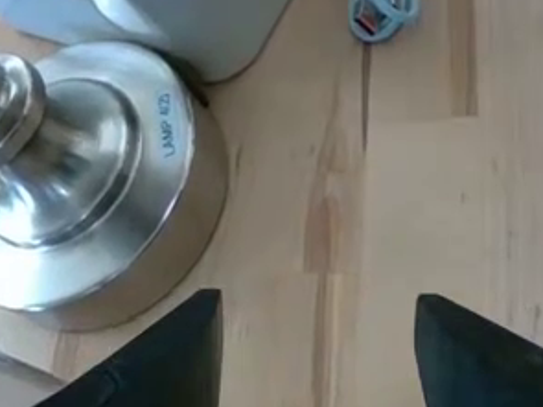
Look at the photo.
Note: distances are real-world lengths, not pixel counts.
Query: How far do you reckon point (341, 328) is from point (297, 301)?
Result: 2.0 centimeters
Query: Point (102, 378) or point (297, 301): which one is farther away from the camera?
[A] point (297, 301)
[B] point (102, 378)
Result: A
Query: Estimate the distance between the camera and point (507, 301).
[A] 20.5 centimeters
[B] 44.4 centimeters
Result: A
